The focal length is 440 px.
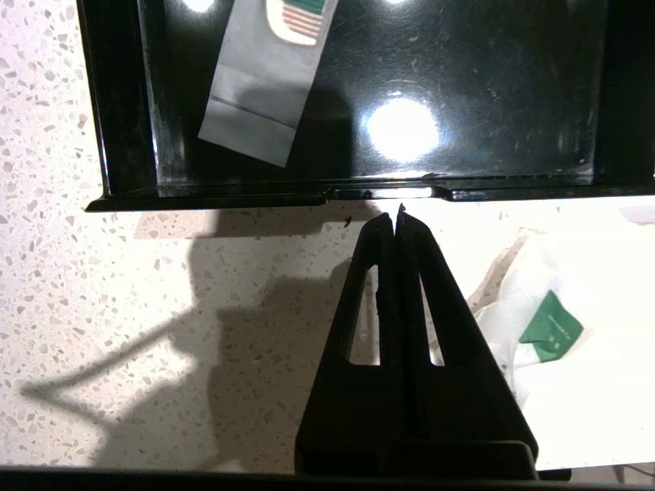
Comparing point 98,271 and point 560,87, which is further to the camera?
point 98,271

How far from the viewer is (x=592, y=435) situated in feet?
0.73

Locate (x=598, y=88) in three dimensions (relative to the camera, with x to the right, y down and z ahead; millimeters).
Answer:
(117, -68, 183)

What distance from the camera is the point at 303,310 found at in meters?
0.22

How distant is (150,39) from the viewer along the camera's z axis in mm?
189

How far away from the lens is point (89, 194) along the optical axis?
0.700 ft

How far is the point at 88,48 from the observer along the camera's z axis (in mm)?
156

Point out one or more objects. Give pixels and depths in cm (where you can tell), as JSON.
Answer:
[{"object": "open box", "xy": [384, 194]}, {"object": "desk", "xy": [57, 286], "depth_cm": 22.1}]

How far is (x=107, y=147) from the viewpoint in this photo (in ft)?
0.54

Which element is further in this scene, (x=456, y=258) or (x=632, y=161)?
(x=456, y=258)

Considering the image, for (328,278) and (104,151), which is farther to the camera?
(328,278)

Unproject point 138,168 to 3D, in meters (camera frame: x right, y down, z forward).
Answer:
(-0.076, -0.031, 0.185)

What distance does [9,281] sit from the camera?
0.727ft

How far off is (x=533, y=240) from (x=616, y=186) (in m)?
0.05

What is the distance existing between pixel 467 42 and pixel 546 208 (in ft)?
0.28

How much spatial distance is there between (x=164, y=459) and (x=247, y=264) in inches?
4.51

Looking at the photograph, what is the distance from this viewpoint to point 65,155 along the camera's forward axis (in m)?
0.21

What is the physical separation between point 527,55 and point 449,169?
0.188 feet
